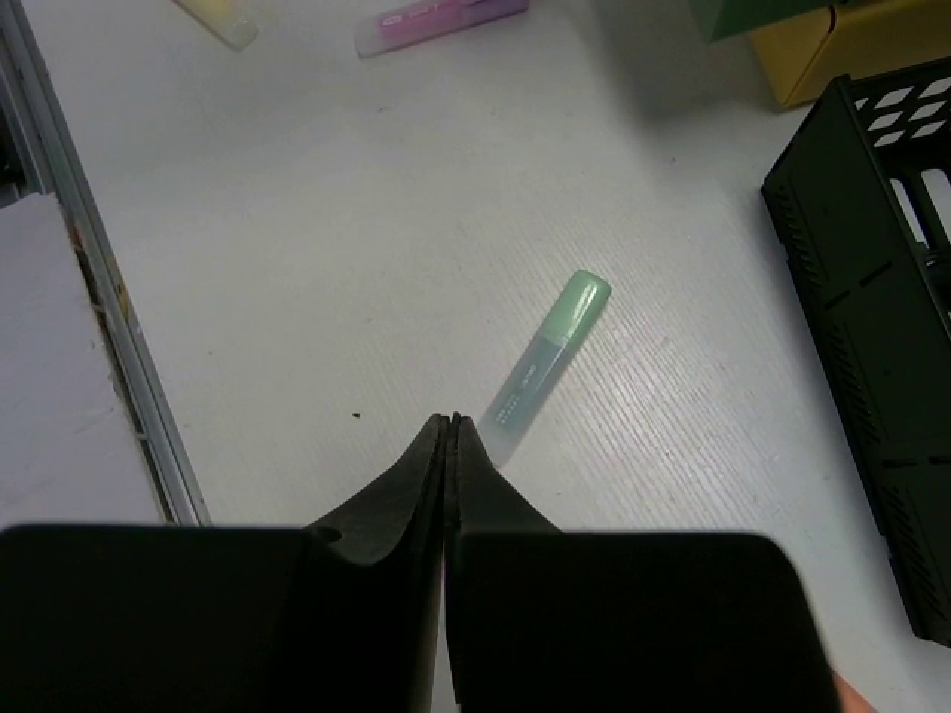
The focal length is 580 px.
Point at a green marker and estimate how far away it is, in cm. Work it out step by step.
Position in the image: (580, 305)
Edges: (523, 355), (558, 378)
Apparent size = sqrt((558 - 523)^2 + (378 - 355)^2) = 42 px
True size: about 2.3 cm
Distance from the camera = focal length * true size / apparent size = 580 * 2.3 / 42 = 31.8 cm
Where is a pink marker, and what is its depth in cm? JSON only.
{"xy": [413, 23], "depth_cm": 38.0}
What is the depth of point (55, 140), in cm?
41.1
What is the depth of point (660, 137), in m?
0.354
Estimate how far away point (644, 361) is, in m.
0.326
